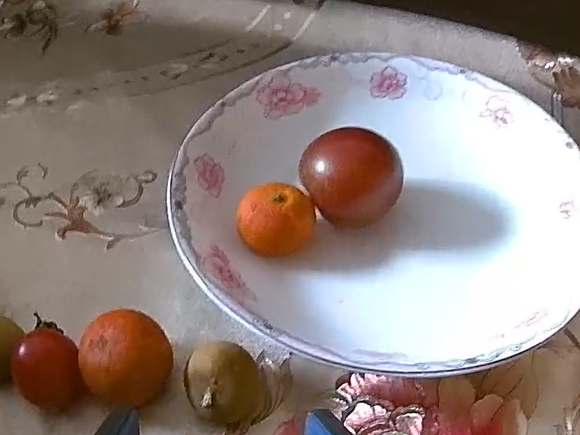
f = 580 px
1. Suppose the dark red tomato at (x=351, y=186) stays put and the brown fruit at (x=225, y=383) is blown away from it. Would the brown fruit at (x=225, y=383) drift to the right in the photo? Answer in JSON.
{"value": "no"}
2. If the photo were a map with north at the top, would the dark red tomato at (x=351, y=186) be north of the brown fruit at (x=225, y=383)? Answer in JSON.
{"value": "yes"}
